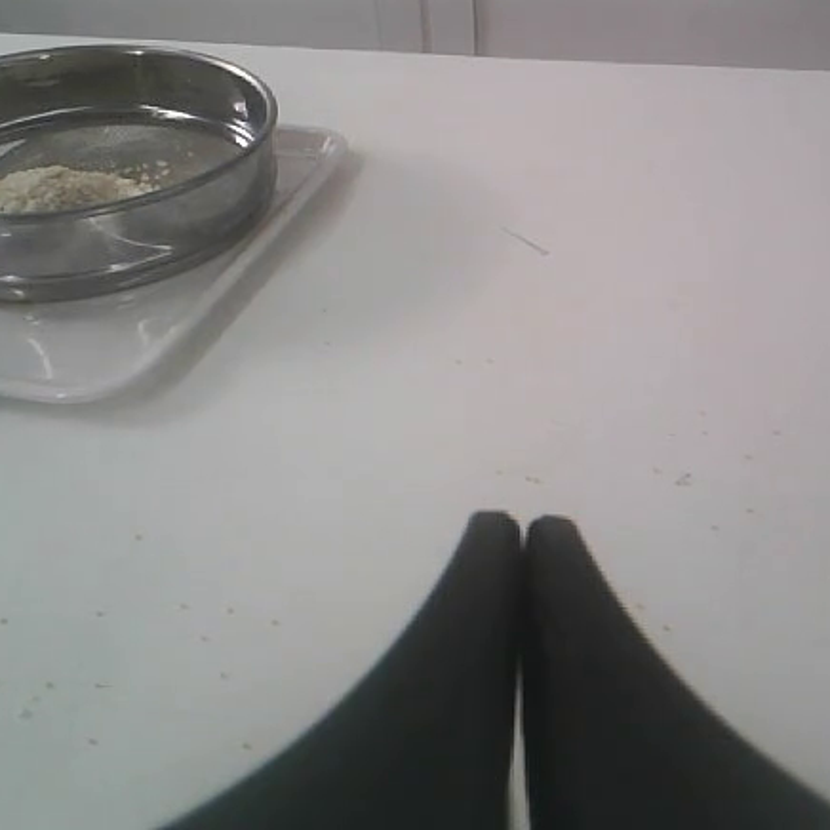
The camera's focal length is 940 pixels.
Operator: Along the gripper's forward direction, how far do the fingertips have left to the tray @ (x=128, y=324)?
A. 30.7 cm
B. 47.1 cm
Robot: A
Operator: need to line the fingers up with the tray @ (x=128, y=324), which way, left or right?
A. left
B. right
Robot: A
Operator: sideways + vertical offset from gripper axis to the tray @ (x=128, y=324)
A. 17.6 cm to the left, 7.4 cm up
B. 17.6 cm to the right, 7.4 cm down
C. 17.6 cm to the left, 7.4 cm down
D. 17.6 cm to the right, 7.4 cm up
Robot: C
